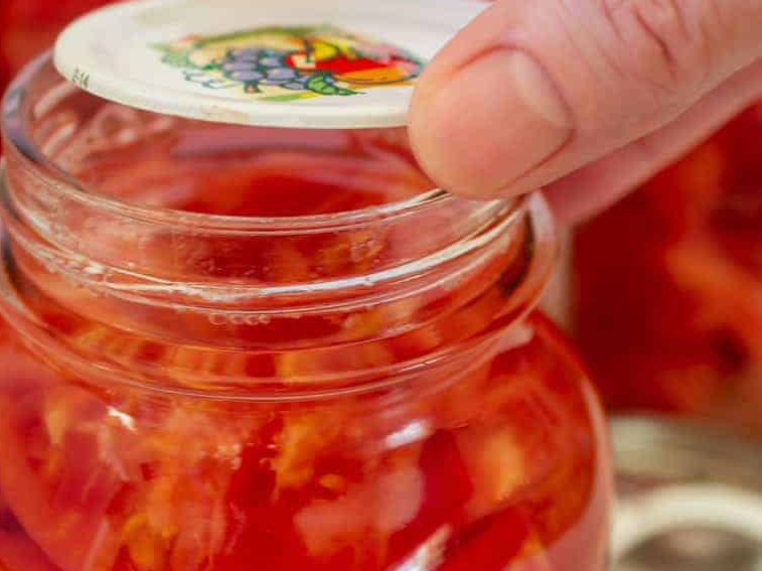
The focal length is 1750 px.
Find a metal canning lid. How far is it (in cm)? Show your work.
Position in the image: (266, 52)
Edge pixels: (54, 58), (486, 4)
Span in pixels = sqrt((486 - 54)**2 + (58 - 4)**2) = 435 px
Actual span ~ 6.2 cm
Depth = focal length * actual span / span in pixels = 1750 * 6.2 / 435 = 24.9 cm
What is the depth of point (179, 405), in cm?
22.5
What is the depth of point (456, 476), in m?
0.23
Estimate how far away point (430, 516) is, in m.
0.22
